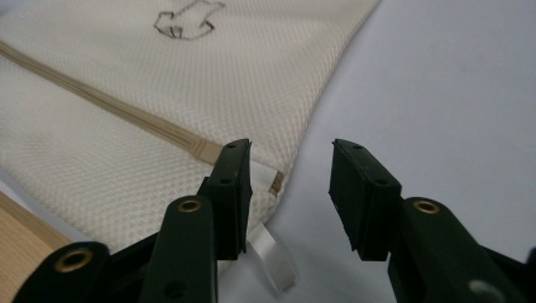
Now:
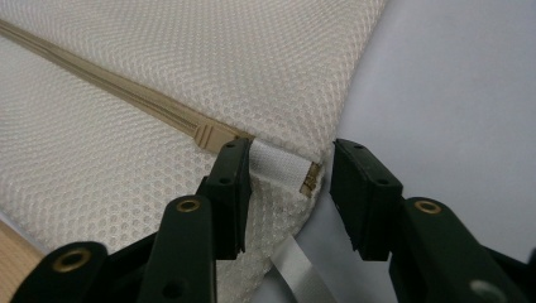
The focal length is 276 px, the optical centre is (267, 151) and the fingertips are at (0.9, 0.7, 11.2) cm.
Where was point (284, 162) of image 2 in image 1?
[257, 170]
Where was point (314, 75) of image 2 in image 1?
[281, 111]
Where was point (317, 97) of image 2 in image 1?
[283, 127]
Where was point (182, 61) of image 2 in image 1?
[185, 98]
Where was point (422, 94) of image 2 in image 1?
[364, 126]
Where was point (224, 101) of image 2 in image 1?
[215, 127]
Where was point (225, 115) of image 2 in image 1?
[215, 137]
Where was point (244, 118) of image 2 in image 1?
[229, 139]
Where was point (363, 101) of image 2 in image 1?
[320, 131]
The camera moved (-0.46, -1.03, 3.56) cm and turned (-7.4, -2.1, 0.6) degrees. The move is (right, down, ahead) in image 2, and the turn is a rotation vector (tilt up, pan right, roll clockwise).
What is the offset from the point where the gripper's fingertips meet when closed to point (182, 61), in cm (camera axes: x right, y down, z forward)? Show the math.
Same point in image 1: (185, 98)
Lens distortion: small, but the shift is too small to rely on once the turn is undone
Depth by eye ≈ 13.9 cm
Right of the camera = (x - centre x) · depth / focal length = (182 - 267) · 13.9 / 276 = -4.3 cm
Down from the camera = (y - centre y) · depth / focal length = (61 - 151) · 13.9 / 276 = -4.5 cm
From the fingertips = (right, down, depth) - fingertips = (-4.3, -4.5, 13.9) - (0.9, 0.7, 11.2) = (-5.2, -5.2, 2.7) cm
Would closing now pinch that exact spot? no
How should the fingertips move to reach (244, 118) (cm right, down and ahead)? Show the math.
Same point in image 1: (229, 139)
Lens distortion: small, but the shift is too small to rely on once the turn is undone
Depth by eye ≈ 10.4 cm
Right of the camera = (x - centre x) · depth / focal length = (244 - 267) · 10.4 / 276 = -0.9 cm
Down from the camera = (y - centre y) · depth / focal length = (118 - 151) · 10.4 / 276 = -1.2 cm
From the fingertips = (right, down, depth) - fingertips = (-0.9, -1.2, 10.4) - (0.9, 0.7, 11.2) = (-1.8, -1.9, -0.8) cm
Would closing now pinch that exact spot? no
